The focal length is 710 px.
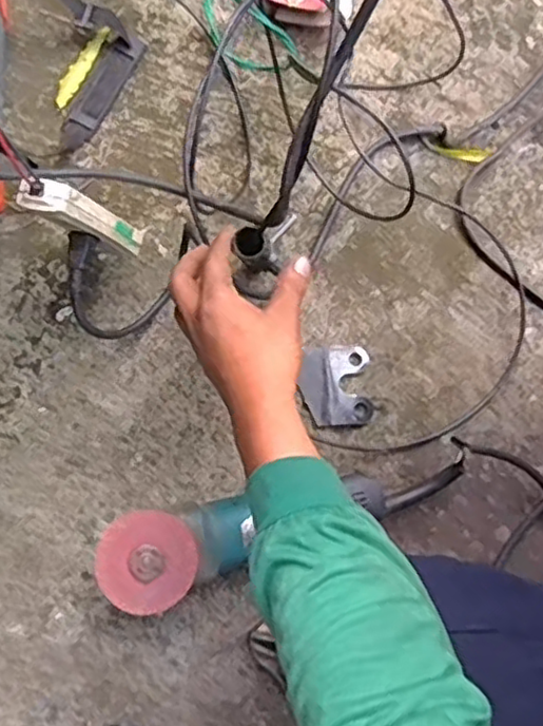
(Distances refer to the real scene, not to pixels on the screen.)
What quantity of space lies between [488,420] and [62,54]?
2.032 ft

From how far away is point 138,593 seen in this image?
0.59 m

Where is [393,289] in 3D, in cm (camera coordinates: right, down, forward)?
(13.0, -7.8, 76.9)

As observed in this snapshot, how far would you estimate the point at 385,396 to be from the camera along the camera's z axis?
2.451ft

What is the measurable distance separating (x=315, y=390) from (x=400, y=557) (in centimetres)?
30.3

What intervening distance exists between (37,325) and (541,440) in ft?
1.76

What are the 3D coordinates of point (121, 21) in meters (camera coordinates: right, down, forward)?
(-0.172, -0.391, 0.804)

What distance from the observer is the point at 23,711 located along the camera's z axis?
2.120ft

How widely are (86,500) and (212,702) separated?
8.93 inches

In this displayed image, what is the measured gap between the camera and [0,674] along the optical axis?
0.65m

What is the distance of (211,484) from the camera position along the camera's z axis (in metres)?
0.70

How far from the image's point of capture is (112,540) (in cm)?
59.0

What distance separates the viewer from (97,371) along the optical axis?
712 mm

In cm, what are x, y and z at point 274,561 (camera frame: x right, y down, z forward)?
(0.1, 12.0, 42.5)

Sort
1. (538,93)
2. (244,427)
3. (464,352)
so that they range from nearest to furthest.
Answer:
(244,427)
(464,352)
(538,93)

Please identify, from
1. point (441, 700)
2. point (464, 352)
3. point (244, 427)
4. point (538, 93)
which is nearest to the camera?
point (441, 700)

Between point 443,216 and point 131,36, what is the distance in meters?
0.40

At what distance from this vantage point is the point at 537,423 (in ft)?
2.50

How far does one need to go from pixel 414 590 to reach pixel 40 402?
16.82 inches

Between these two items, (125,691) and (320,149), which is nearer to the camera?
(125,691)

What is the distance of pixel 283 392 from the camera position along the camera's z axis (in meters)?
0.49

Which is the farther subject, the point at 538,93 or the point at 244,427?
the point at 538,93

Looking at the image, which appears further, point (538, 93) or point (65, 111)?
point (538, 93)
